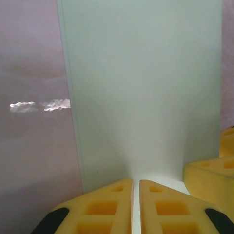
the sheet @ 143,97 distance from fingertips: 4.4 cm
